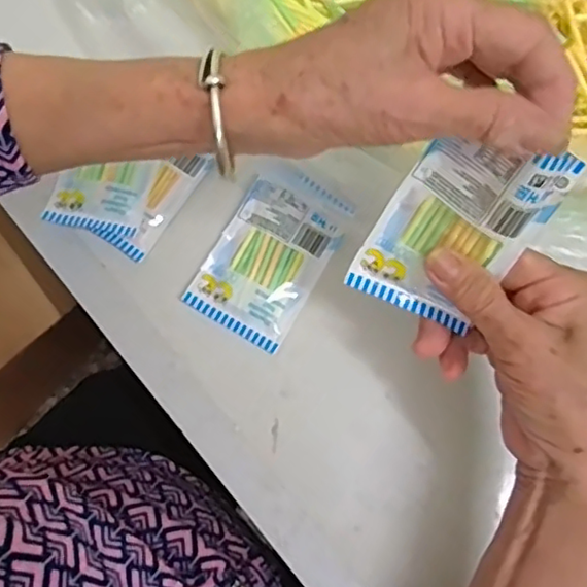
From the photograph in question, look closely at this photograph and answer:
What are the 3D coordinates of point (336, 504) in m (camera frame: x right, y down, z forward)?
(0.023, 0.117, 0.366)

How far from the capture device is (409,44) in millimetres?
229

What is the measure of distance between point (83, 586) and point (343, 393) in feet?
0.553

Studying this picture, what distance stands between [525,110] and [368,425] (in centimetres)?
20.3

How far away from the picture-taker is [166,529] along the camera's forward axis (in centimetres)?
38.3

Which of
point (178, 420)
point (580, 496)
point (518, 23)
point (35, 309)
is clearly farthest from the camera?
point (35, 309)

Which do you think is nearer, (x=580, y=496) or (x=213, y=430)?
(x=580, y=496)

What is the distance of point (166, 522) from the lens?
1.266 ft

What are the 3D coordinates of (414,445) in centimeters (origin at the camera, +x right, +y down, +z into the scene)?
(6.9, 8.6, 37.5)

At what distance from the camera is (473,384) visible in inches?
14.98

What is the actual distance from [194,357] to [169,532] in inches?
4.05

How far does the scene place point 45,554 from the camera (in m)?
0.275

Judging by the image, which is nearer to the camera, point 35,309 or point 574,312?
point 574,312

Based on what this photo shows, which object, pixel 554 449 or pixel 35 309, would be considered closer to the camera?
pixel 554 449

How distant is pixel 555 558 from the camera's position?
27.8 centimetres

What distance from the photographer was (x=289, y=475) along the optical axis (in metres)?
0.372

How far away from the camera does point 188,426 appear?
374 mm

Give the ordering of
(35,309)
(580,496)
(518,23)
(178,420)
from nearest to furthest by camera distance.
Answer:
1. (518,23)
2. (580,496)
3. (178,420)
4. (35,309)

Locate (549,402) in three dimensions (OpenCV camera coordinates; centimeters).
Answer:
(10.5, 4.4, 27.2)

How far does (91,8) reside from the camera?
39.6 cm

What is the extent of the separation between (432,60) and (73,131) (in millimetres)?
143

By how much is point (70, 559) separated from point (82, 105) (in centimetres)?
19.4

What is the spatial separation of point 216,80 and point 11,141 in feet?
0.305
